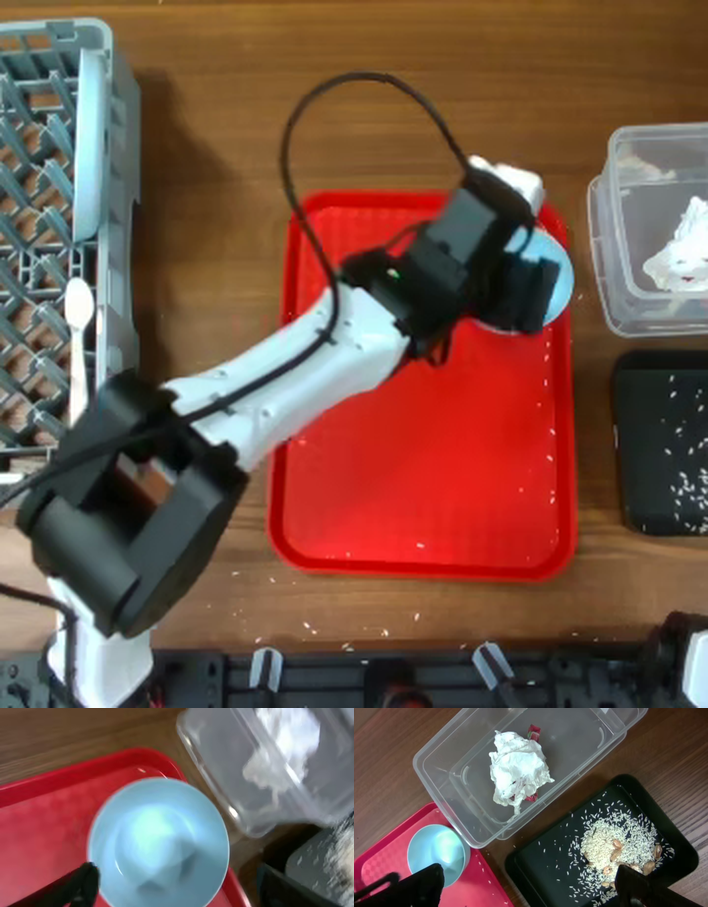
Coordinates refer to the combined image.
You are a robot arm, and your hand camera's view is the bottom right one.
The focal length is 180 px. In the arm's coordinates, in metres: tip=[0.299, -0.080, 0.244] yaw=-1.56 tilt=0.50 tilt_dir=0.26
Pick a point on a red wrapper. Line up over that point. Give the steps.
Red wrapper: at (534, 732)
Where the gripper would land: (547, 832)
Error right in the image ≈ -0.023 m
Error up in the image ≈ 0.179 m
Image right, in the arm's axes = (cos(yaw), sin(yaw)) = (cos(-1.56), sin(-1.56)) = (0.011, -1.000)
Image up, in the arm's axes = (-sin(yaw), cos(yaw)) = (1.000, 0.011)
Move = error right × image right + error up × image up = -0.023 × (0.011, -1.000) + 0.179 × (1.000, 0.011) = (0.179, 0.025) m
New position = tip + move = (0.299, -0.080) + (0.179, 0.025) = (0.478, -0.055) m
Length of the move = √(0.179² + 0.025²) = 0.181 m
Lined up already (within 0.02 m)? 0.181 ≥ 0.02, so no
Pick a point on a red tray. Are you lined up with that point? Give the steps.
Red tray: at (484, 868)
Where the gripper would land: (547, 832)
Error right in the image ≈ -0.127 m
Error up in the image ≈ -0.077 m
Image right, in the arm's axes = (cos(yaw), sin(yaw)) = (cos(-1.56), sin(-1.56)) = (0.011, -1.000)
Image up, in the arm's axes = (-sin(yaw), cos(yaw)) = (1.000, 0.011)
Move = error right × image right + error up × image up = -0.127 × (0.011, -1.000) + (-0.077) × (1.000, 0.011) = (-0.078, 0.126) m
New position = tip + move = (0.299, -0.080) + (-0.078, 0.126) = (0.221, 0.046) m
Length of the move = √((-0.078)² + 0.126²) = 0.148 m
Lined up (within 0.02 m)? 0.148 ≥ 0.02, so no
